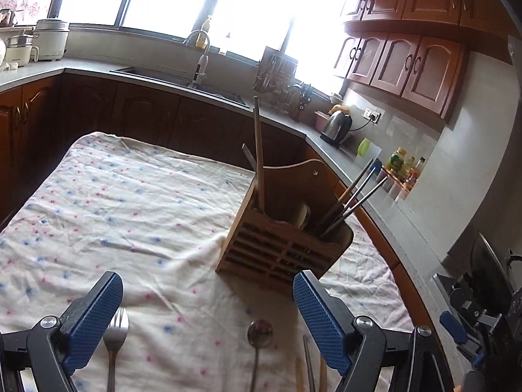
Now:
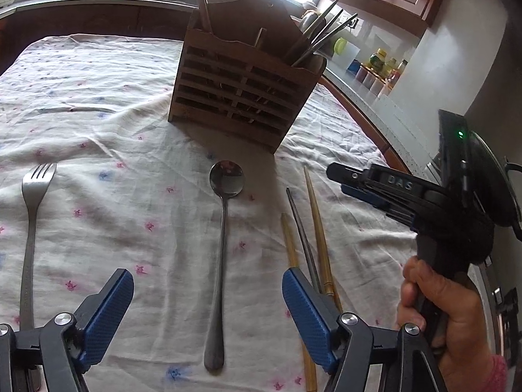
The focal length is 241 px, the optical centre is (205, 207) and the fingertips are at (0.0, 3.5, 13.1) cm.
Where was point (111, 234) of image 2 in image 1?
[176, 378]
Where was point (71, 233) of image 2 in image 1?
[145, 374]
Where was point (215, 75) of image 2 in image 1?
[261, 245]
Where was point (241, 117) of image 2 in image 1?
[276, 276]
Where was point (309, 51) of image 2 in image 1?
[339, 220]
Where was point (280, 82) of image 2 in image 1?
[313, 255]
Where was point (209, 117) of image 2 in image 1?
[249, 273]
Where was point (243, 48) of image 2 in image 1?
[287, 228]
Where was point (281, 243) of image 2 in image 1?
[293, 381]
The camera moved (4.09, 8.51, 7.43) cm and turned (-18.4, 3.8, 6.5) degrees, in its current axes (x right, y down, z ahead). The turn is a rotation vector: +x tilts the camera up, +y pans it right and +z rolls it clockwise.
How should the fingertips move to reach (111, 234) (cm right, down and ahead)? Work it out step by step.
Same point in image 1: (176, 378)
Lens distortion: significant, but it mostly cancels in the depth
Without the rotation = (176, 378) rotated by (18.4, -3.8, -6.5) degrees = (178, 284)
Parallax in x = 178 - 111 = 67 px
Pixels from centre = 178 - 205 = -27 px
Depth = (focal length · move right - pixels from centre · move ahead) / parallax = (241 · 4.09 - (-27) · 7.43) / 67 = (985.69 - (-200.61)) / 67 = 1186.3 / 67 = 17.7 cm
Right of the camera ≈ -7.3 cm
Down from the camera ≈ 2.1 cm
Offset = (right, down, depth) - fingertips = (-7.3, 2.1, 17.7) - (0.0, 3.5, 13.1) = (-7.3, -1.4, 4.6) cm
Between the fingers? no
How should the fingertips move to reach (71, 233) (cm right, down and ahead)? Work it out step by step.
Same point in image 1: (145, 374)
Lens distortion: too large to triangulate
Depth ≈ 15.9 cm
Right of the camera ≈ -10.0 cm
Down from the camera ≈ 1.9 cm
Offset = (right, down, depth) - fingertips = (-10.0, 1.9, 15.9) - (0.0, 3.5, 13.1) = (-10.0, -1.6, 2.8) cm
Between the fingers? no
